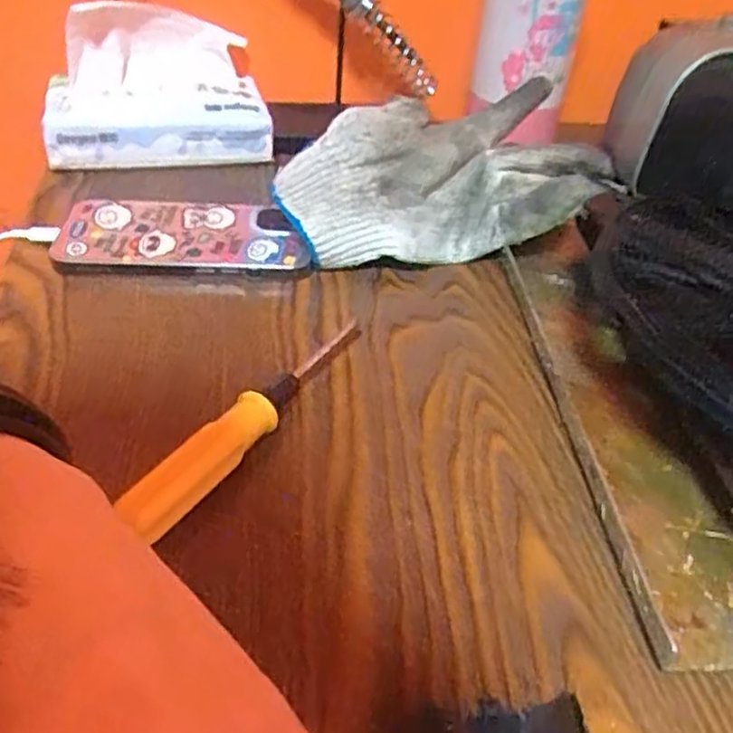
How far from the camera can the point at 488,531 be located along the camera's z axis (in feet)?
0.925

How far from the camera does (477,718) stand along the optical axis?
223 millimetres

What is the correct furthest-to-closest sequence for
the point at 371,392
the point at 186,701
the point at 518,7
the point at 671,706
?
the point at 518,7, the point at 371,392, the point at 671,706, the point at 186,701

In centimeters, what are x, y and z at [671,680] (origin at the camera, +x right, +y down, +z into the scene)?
(10.0, 10.4, 23.6)

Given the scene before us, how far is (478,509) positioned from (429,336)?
111 mm

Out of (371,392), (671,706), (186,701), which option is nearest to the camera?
(186,701)

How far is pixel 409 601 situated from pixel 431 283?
196 millimetres

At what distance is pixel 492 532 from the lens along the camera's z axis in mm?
282

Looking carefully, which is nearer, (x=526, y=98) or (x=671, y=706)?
(x=671, y=706)

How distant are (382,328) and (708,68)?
0.226 metres

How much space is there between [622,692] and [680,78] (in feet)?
1.090

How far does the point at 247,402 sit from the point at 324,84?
418mm

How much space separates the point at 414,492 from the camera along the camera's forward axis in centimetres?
29.3

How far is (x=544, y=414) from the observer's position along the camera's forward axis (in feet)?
1.066

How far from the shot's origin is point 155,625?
6.02 inches

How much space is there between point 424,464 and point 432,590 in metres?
0.060

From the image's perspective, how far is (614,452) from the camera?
0.307 m

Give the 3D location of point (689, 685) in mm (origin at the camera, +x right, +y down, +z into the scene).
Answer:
(106, 105, 235)

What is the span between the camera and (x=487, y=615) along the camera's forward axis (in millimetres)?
253

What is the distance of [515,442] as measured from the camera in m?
0.314

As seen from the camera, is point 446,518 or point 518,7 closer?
point 446,518

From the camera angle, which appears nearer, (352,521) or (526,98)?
(352,521)

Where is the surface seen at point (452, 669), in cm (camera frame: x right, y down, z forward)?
(2.9, 10.0, 23.6)
